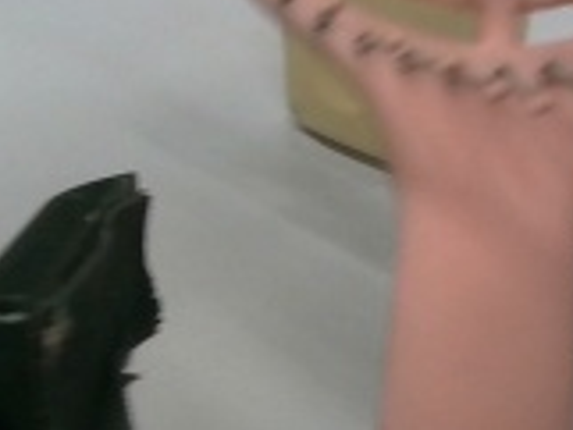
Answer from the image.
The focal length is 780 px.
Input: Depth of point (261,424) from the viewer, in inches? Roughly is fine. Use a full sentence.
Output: Seen from the camera, point (261,424) lies at a depth of 9 in.
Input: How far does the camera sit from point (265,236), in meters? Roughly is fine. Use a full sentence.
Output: Relative to the camera, point (265,236) sits at a depth of 0.29 m.
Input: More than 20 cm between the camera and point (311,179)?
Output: Yes.
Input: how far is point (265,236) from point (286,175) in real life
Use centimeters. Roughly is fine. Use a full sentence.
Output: From point (286,175) to point (265,236) it is 4 cm.
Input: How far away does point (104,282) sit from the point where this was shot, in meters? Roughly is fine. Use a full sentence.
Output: Point (104,282) appears at a camera distance of 0.08 m.
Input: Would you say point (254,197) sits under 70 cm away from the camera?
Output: Yes.
